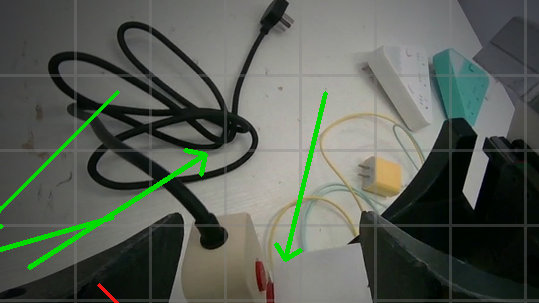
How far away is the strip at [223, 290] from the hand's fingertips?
1.5 in from the fingertips.
